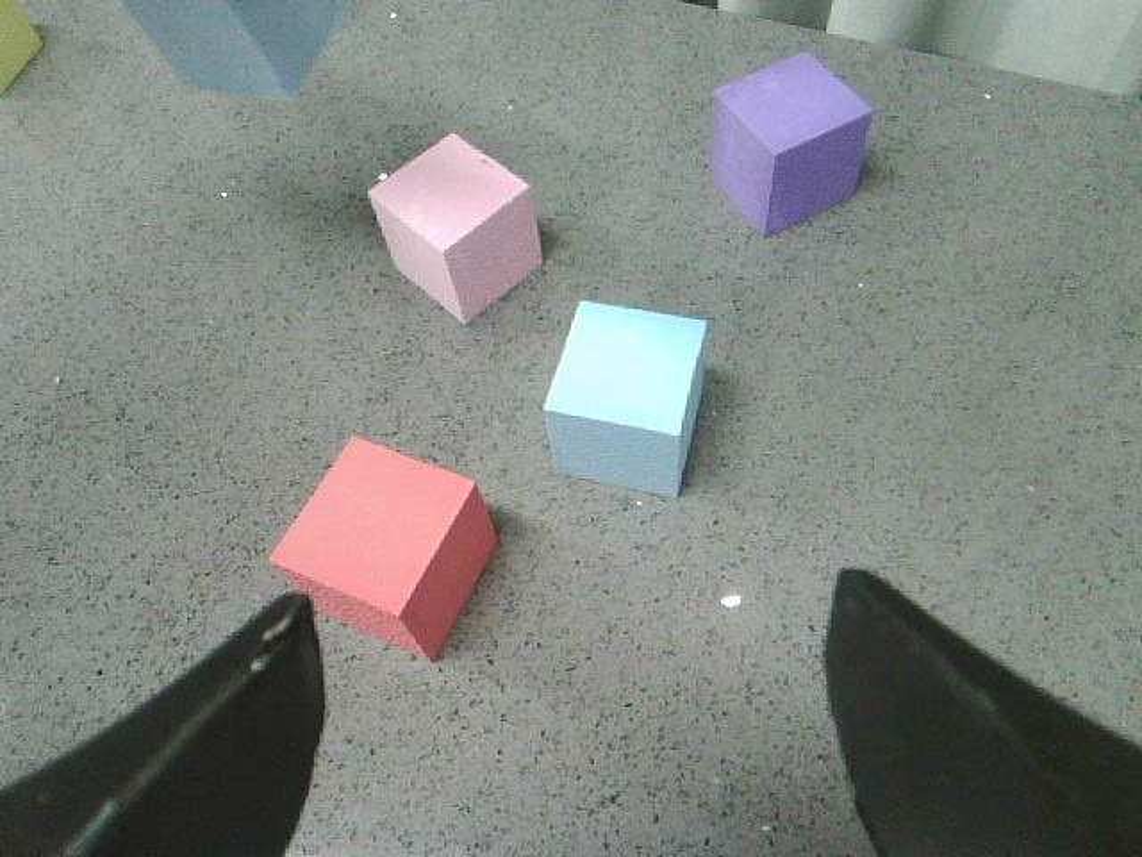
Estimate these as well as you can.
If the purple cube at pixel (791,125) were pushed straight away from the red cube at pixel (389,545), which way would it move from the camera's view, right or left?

right

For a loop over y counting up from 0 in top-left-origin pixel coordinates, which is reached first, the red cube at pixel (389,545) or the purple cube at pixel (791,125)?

the purple cube

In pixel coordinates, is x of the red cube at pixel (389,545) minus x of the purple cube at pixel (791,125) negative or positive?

negative

